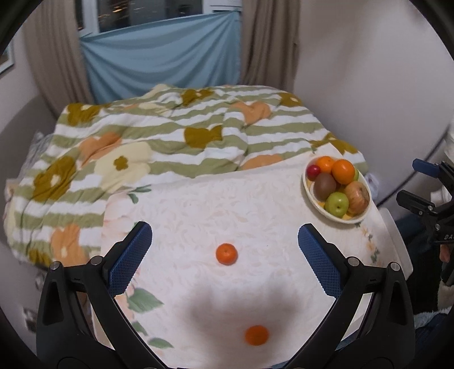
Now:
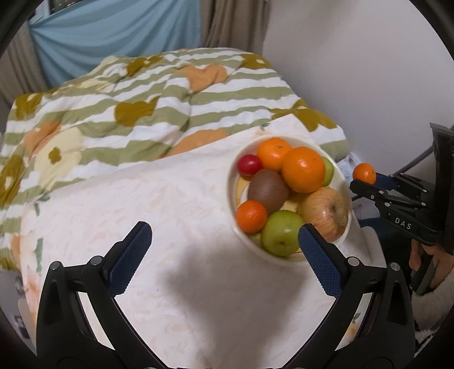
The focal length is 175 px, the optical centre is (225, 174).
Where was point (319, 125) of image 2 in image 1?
[346, 151]
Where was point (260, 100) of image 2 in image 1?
[299, 133]
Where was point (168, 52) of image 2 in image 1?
[216, 87]
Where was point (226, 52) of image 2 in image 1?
[265, 90]
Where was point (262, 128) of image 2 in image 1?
[313, 152]
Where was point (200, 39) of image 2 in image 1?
[239, 77]
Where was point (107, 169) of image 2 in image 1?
[183, 179]
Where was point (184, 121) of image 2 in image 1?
[245, 147]
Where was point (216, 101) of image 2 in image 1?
[265, 133]
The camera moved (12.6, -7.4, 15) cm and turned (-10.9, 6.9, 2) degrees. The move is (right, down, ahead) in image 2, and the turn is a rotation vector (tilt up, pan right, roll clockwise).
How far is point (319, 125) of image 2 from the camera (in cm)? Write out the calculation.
Match in image 1: (346, 151)
Lens distortion: too large to triangulate
Estimated depth: about 46.6 cm
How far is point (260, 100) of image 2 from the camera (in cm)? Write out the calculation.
Match in image 1: (299, 133)
Lens distortion: too large to triangulate
Estimated depth: about 65.2 cm
